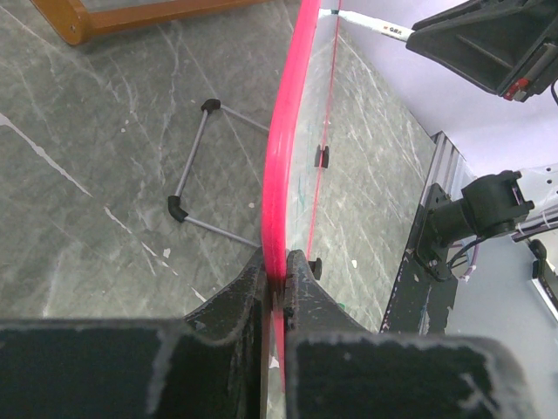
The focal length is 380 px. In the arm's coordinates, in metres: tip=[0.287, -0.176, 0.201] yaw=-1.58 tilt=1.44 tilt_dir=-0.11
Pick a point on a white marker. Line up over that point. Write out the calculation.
White marker: at (381, 26)
Going straight down, the gripper lands at: (128, 333)
Gap right in the picture ~ 0.084 m
Gap up in the picture ~ 0.214 m
Picture right, in the arm's axes = (cos(yaw), sin(yaw)) = (cos(-1.58), sin(-1.58)) = (-0.009, -1.000)
Picture up, in the arm's axes = (-sin(yaw), cos(yaw)) = (1.000, -0.009)
Move = gap right * picture right + gap up * picture up = 0.084 * (-0.009, -1.000) + 0.214 * (1.000, -0.009) = (0.213, -0.086) m
Target = tip + move = (0.287, -0.176) + (0.213, -0.086) = (0.500, -0.262) m
Length of the move = sqrt(0.213**2 + (-0.086)**2) = 0.230 m
Lined up before moving (within 0.02 m)? 0.230 >= 0.02, so no
